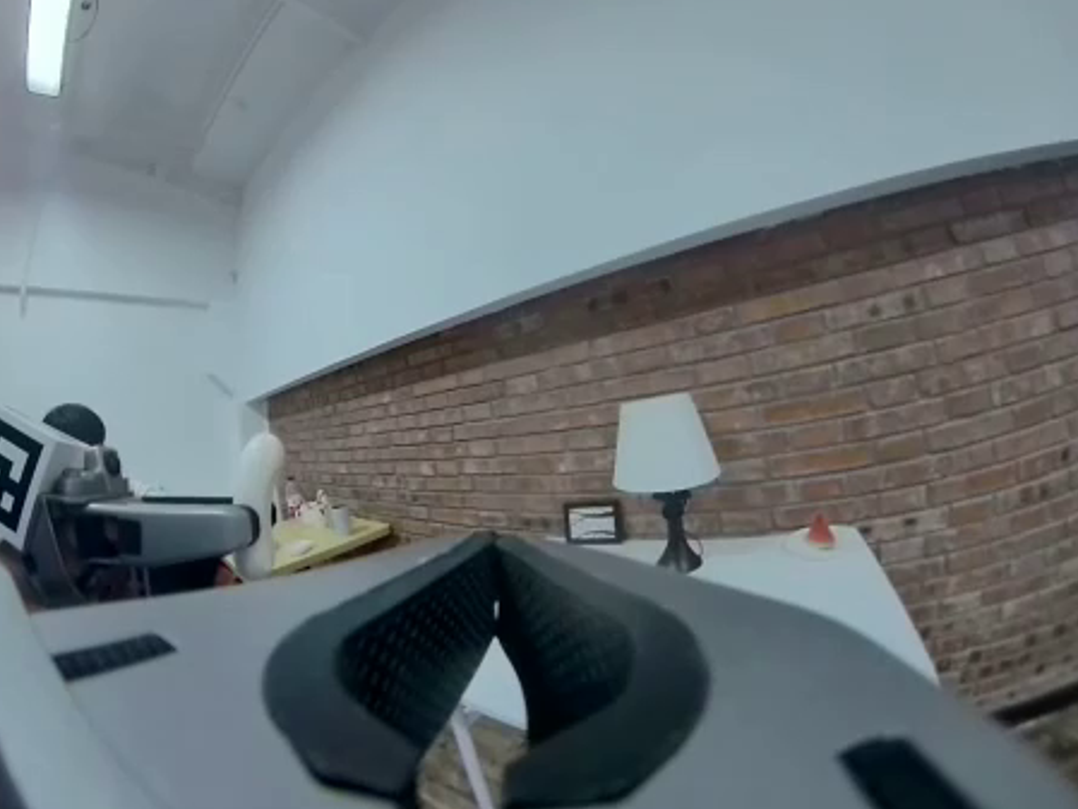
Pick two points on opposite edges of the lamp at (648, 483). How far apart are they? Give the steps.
Physical size ≈ 17.1 cm
Edge pixels: (615, 483), (707, 483)
Size in the image = 707 − 615 = 92 px
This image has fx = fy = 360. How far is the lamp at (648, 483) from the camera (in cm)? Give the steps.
Depth = focal length × physical size / size in the image = 360 × 17.1 / 92 = 66.9 cm
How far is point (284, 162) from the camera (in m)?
1.793
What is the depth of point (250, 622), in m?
0.049
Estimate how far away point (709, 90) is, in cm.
64.6
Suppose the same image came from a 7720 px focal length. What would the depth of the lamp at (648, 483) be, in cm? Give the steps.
Depth = focal length × physical size / size in the image = 7720 × 17.1 / 92 = 1434.9 cm
